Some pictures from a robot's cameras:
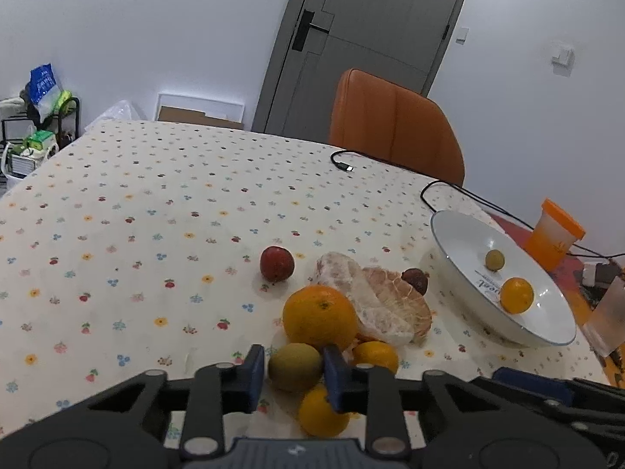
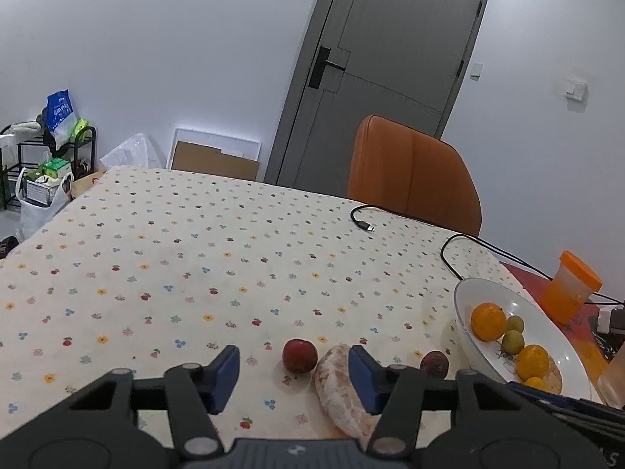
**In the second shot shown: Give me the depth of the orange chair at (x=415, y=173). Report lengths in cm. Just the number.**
70.2

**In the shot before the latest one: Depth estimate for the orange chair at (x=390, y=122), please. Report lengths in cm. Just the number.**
66.8

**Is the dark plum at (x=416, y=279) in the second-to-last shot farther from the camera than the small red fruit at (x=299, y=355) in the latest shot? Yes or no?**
Yes

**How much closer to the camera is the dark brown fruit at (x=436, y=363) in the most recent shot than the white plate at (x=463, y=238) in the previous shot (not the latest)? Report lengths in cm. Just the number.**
11.4

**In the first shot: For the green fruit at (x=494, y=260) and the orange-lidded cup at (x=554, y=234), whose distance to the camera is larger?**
orange-lidded cup

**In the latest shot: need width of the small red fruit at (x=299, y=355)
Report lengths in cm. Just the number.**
2.4

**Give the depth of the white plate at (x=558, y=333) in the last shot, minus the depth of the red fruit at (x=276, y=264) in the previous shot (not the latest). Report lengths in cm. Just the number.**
8.5

